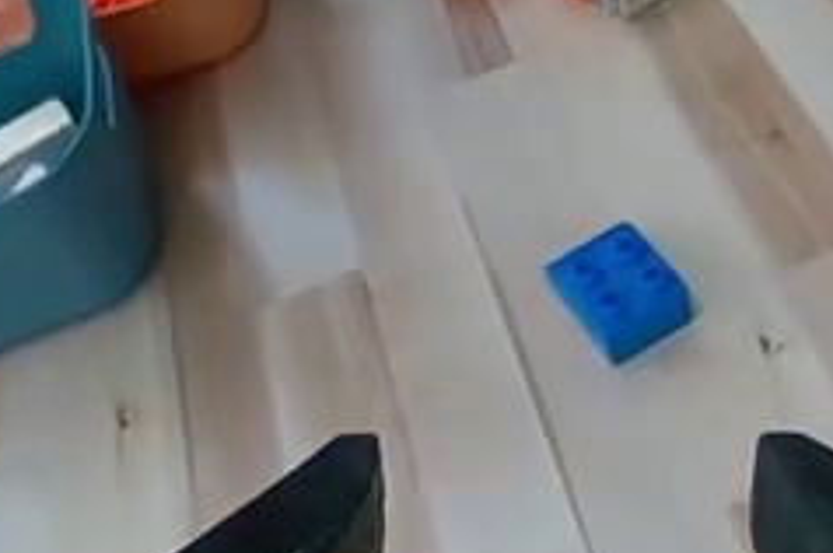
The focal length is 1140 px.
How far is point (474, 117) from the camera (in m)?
0.476
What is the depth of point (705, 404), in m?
0.366
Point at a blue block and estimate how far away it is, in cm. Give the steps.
Position in the image: (617, 285)
Opposite edges: (585, 241), (659, 338)
Span in pixels = √((659 − 585)² + (338 − 241)²) = 122 px
Physical span ≈ 4.4 cm
Distance from the camera = focal length × physical span ÷ span in pixels = 1140 × 4.4 ÷ 122 = 41.1 cm
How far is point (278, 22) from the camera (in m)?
0.553
